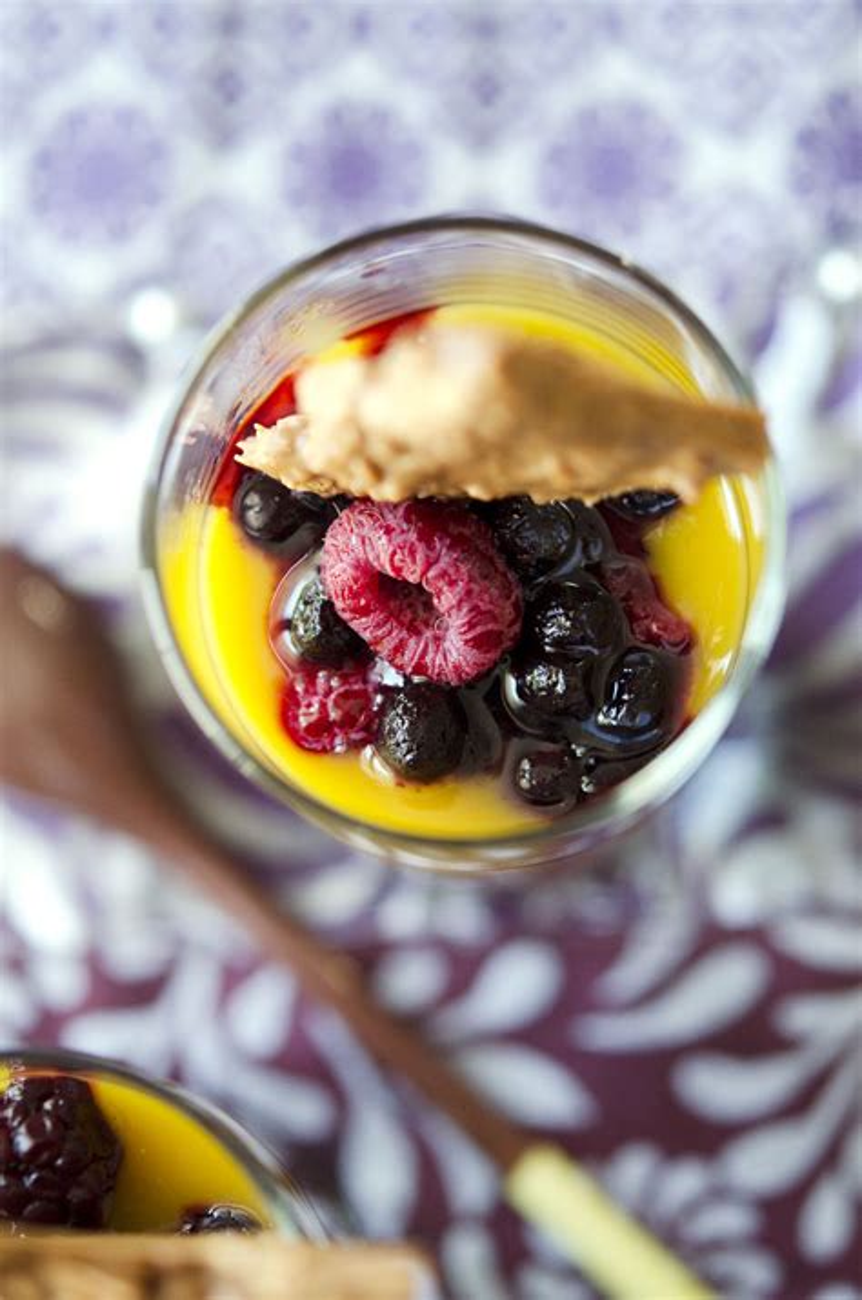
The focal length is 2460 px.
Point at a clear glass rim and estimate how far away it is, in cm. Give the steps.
Location: (648, 775)
Opposite edges: (293, 262), (637, 819)
Size in pixels = sqrt((637 - 293)**2 + (819 - 262)**2) = 655 px
Physical size ~ 7.0 cm
Distance = focal length * physical size / size in pixels = 2460 * 7.0 / 655 = 26.3 cm
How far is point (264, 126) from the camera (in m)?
0.330
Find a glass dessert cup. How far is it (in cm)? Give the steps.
Location: (499, 295)
Opposite edges: (362, 240), (575, 857)
Size in pixels = sqrt((575 - 362)**2 + (857 - 240)**2) = 653 px
Physical size ~ 7.2 cm
Distance = focal length * physical size / size in pixels = 2460 * 7.2 / 653 = 27.1 cm
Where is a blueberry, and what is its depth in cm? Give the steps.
Location: (422, 731)
Opposite edges: (420, 682), (422, 782)
Size in pixels = sqrt((422 - 420)**2 + (782 - 682)**2) = 100 px
Physical size ~ 1.0 cm
Distance = focal length * physical size / size in pixels = 2460 * 1.0 / 100 = 24.6 cm
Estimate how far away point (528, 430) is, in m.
0.227
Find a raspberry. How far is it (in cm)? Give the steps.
Location: (422, 588)
Opposite edges: (335, 520), (506, 650)
Size in pixels = sqrt((506 - 335)**2 + (650 - 520)**2) = 215 px
Physical size ~ 2.1 cm
Distance = focal length * physical size / size in pixels = 2460 * 2.1 / 215 = 24.0 cm
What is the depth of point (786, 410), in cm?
31.0
